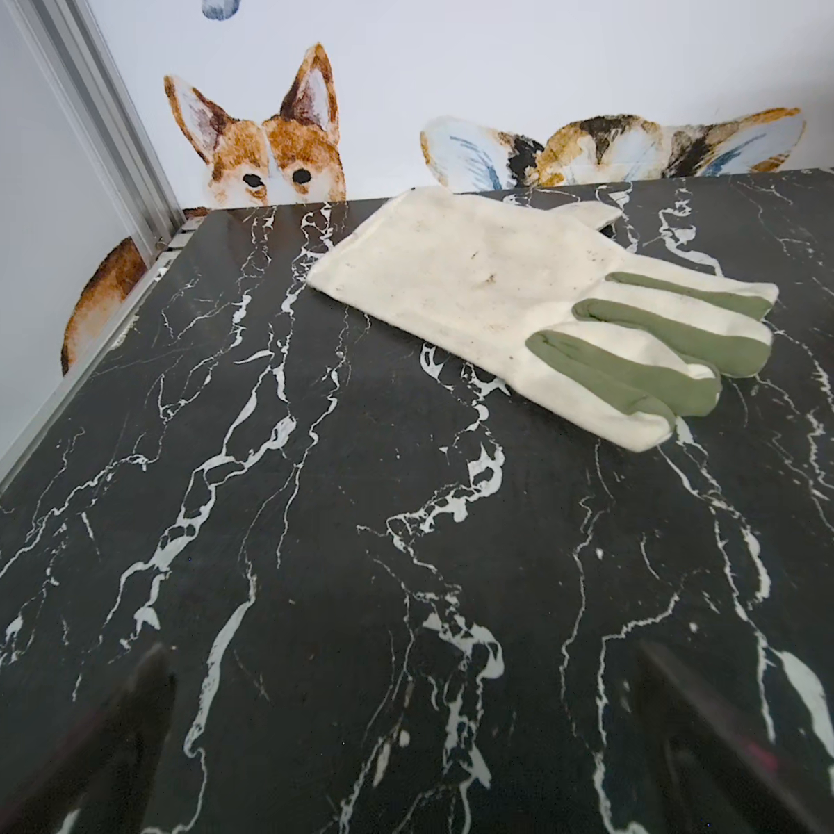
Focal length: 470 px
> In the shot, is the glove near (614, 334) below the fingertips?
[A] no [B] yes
[A]
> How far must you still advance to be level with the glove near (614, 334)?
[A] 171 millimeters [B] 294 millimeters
[A]
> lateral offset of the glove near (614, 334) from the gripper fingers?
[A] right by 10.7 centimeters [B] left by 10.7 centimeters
[A]
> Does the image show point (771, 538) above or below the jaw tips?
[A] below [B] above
[B]
